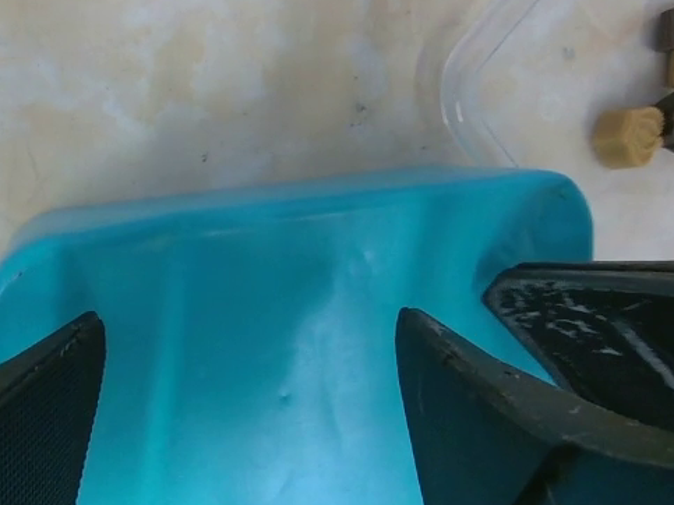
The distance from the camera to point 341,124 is 9.1 inches.
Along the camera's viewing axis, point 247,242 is 6.2 inches out.
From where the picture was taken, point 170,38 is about 7.9 inches away.
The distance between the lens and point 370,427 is 7.2 inches.
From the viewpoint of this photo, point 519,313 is 7.1 inches away.
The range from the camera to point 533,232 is 7.7 inches.
